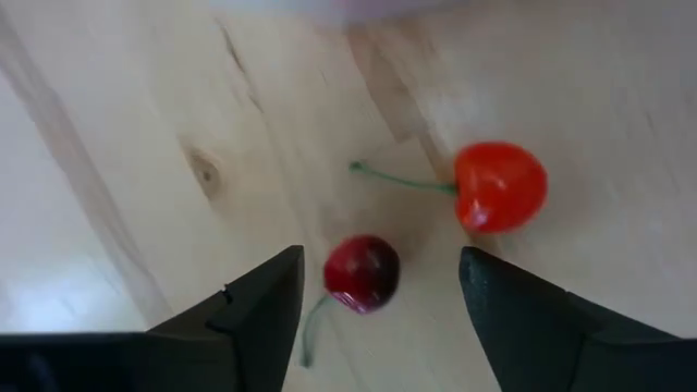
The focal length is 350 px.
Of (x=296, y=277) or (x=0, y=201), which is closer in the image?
(x=296, y=277)

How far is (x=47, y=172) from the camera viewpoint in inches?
5.07

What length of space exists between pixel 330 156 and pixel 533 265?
0.245ft

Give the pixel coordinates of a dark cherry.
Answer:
(362, 273)

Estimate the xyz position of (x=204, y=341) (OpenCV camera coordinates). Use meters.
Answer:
(-0.021, 0.021, 0.051)

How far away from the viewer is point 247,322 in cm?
6.3

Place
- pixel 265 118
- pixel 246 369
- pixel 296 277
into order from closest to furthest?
pixel 246 369
pixel 296 277
pixel 265 118

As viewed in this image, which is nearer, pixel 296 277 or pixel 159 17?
pixel 296 277

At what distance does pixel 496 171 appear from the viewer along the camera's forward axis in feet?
0.308

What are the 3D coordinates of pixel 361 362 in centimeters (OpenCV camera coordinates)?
(0.3, 5.7, 12.3)

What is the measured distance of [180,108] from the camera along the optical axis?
120mm

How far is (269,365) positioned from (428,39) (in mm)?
100

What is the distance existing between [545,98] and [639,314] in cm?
7.5

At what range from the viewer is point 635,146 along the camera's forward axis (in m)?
0.106

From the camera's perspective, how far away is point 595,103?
0.348 ft

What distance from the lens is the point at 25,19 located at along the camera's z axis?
12.3 centimetres

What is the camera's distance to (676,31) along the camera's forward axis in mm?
102

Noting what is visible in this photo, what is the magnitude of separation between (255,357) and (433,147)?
7.9cm

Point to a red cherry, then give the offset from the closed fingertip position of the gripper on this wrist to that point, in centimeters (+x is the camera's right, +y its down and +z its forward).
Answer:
[500,185], offset (2.9, -2.3, -1.6)
